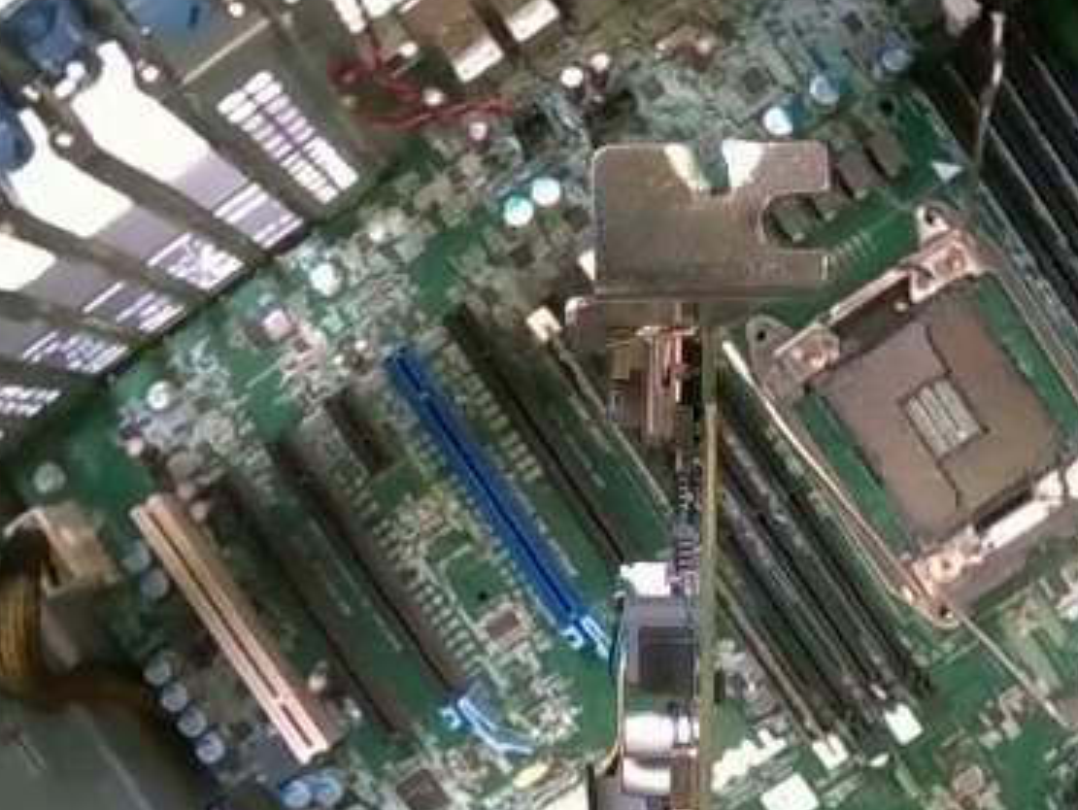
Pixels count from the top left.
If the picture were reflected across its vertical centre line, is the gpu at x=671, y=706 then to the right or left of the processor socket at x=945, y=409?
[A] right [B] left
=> A
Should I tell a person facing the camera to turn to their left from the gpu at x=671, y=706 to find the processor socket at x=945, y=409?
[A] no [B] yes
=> B
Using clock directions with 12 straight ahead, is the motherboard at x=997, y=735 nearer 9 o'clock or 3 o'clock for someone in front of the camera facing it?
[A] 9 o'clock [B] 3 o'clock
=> A
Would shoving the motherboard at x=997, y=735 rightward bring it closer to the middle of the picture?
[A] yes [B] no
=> B
